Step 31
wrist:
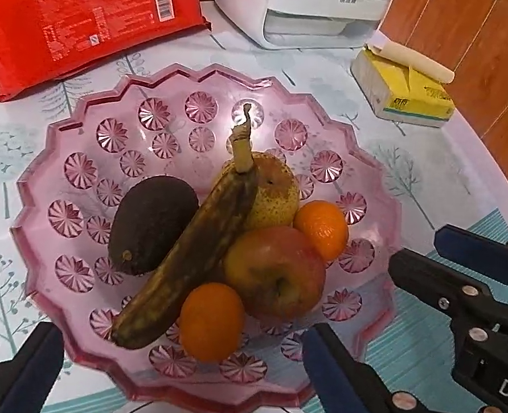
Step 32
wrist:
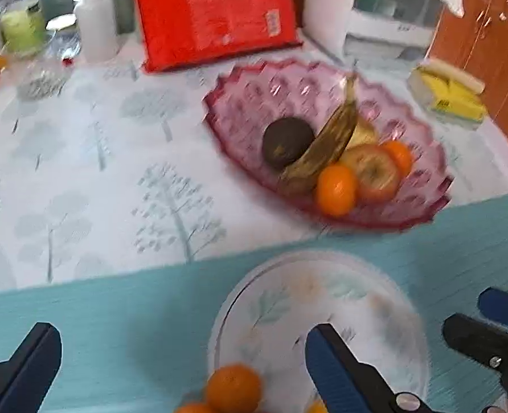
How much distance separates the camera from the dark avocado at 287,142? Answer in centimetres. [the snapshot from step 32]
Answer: 34.5 centimetres
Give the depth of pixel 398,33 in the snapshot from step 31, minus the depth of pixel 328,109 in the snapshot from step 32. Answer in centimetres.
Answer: 141.8 centimetres
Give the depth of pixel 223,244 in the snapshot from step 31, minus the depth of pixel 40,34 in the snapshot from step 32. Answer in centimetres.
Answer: -23.2 centimetres
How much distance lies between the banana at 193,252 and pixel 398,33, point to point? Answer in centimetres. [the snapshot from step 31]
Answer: 222.2 centimetres
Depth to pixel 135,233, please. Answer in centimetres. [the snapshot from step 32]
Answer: 31.1 centimetres
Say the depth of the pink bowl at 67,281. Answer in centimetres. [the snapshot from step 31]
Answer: 18.8 centimetres
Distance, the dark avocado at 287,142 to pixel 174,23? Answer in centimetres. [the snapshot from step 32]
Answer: 26.6 centimetres
